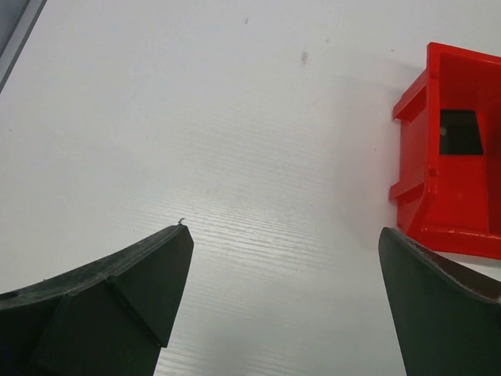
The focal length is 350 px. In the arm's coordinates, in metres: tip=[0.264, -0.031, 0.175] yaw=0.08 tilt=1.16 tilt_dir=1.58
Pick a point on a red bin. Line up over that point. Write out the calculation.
Red bin: pixel (475, 192)
Spot straight below the gripper: (263, 262)
Error right in the picture ≈ 0.220 m
Error up in the picture ≈ 0.075 m
Picture right, in the arm's axes = (cos(yaw), sin(yaw)) = (cos(0.08), sin(0.08)) = (0.997, 0.080)
Picture up, in the arm's axes = (-sin(yaw), cos(yaw)) = (-0.080, 0.997)
Move = error right × picture right + error up × picture up = 0.220 × (0.997, 0.080) + 0.075 × (-0.080, 0.997) = (0.213, 0.092) m
New position = tip + move = (0.264, -0.031) + (0.213, 0.092) = (0.477, 0.061) m
Length of the move = √(0.213² + 0.092²) = 0.232 m
Lined up before moving (within 0.02 m)? 0.232 ≥ 0.02, so no
